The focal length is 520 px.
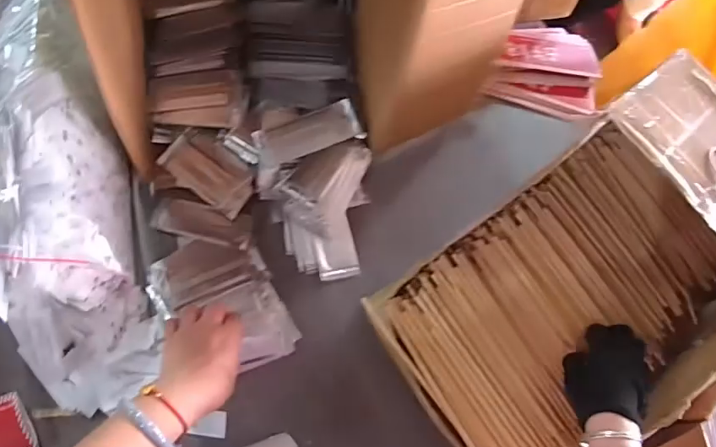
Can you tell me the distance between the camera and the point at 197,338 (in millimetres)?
472

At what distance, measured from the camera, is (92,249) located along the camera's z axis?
0.473 metres

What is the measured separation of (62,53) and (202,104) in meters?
0.191

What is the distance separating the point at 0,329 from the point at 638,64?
1.047m

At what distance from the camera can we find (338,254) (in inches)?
24.05

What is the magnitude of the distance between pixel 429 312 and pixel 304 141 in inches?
9.79

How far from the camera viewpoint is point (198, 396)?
0.431 metres

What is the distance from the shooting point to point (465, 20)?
0.452m

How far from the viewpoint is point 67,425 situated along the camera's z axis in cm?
49.5

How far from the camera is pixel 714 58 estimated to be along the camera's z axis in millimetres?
634

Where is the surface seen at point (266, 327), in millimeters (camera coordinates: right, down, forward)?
(-98, 114, 550)

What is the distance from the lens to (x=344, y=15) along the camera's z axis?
2.096ft

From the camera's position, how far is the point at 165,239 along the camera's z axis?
1.934ft

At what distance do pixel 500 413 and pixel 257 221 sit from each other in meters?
0.348

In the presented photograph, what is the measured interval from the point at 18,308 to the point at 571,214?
652 millimetres

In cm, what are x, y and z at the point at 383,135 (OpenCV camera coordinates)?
(2.9, -10.3, 60.1)

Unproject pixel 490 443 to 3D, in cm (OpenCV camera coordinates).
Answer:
(13.2, 23.3, 49.3)
